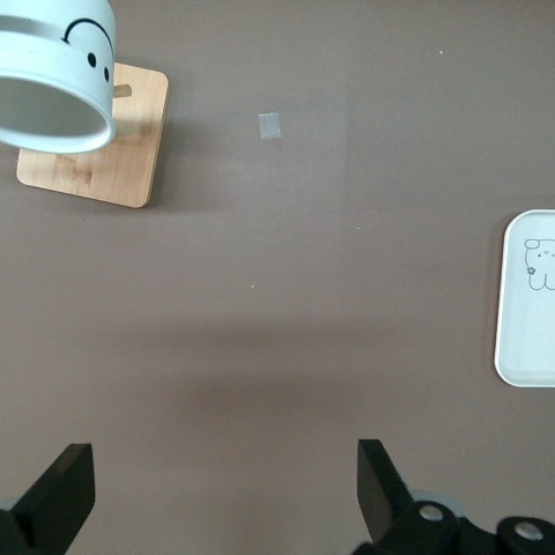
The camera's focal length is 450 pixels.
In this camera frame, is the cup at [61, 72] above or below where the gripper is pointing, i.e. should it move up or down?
up
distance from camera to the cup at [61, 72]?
254 millimeters
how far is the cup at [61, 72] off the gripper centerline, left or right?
101 millimeters to the left
